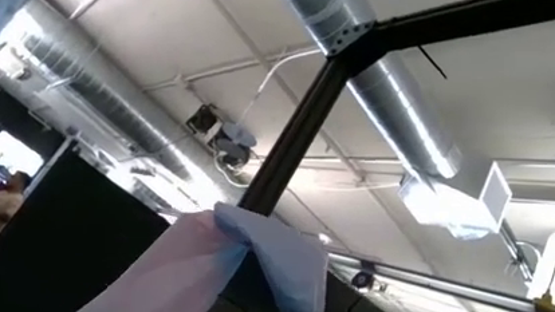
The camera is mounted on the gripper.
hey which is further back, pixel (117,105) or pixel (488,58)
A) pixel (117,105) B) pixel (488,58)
A) pixel (117,105)

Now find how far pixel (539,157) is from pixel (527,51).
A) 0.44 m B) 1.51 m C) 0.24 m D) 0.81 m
D) 0.81 m

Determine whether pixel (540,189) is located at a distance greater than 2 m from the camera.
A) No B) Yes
B) Yes

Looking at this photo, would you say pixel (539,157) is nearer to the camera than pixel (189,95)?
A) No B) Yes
B) Yes

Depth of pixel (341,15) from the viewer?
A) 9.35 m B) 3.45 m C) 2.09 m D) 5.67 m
C) 2.09 m

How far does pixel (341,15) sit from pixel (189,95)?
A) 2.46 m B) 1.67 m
A) 2.46 m

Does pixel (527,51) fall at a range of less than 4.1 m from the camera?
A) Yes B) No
A) Yes

